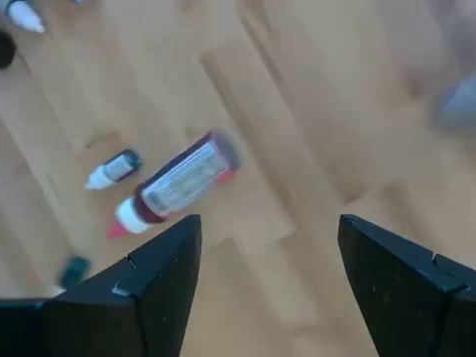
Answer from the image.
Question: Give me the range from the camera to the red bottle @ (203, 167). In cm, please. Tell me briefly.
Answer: Looks like 22.4 cm.

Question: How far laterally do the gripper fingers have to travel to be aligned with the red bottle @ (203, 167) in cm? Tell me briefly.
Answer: Approximately 4.1 cm left.

